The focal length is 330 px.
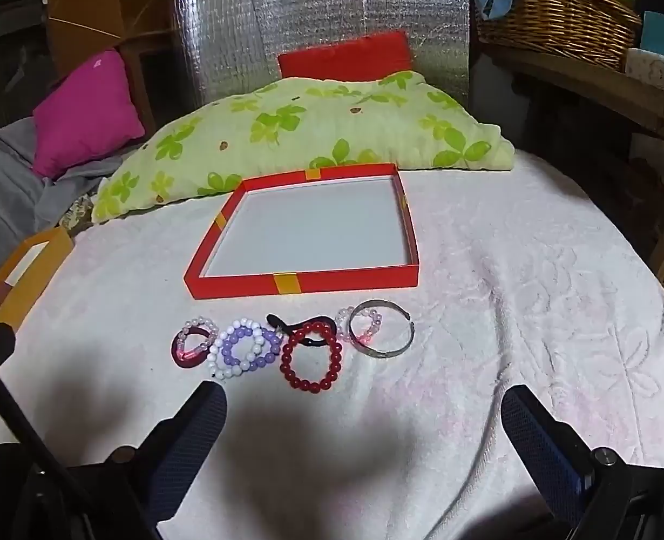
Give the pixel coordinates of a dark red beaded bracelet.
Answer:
(310, 359)

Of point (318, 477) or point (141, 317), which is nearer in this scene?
point (318, 477)

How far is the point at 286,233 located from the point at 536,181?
1.514ft

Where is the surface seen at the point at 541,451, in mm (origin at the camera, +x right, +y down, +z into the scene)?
(57, 50, 68)

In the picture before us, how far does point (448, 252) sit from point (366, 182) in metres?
0.211

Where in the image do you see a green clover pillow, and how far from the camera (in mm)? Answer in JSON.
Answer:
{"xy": [301, 134], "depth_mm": 565}

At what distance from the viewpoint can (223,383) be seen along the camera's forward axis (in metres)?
0.286

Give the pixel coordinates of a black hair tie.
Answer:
(281, 325)

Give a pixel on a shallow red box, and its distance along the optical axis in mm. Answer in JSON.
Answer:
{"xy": [247, 285], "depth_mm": 355}

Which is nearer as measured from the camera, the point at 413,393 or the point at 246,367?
the point at 413,393

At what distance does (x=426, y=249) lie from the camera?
39.8 cm

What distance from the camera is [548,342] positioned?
0.266 metres

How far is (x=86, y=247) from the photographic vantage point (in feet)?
1.830

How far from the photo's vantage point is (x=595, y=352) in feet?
0.809

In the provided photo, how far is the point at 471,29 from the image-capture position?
30.39 inches

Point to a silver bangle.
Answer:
(383, 333)

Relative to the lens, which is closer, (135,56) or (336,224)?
(336,224)

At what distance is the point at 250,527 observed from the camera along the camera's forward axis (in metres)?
0.185

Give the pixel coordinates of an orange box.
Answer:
(15, 258)

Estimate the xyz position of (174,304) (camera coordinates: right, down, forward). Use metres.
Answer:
(-0.197, 0.041, 0.380)

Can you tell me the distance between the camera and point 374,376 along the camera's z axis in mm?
272

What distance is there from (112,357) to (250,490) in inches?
9.50

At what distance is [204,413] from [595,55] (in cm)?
86.1
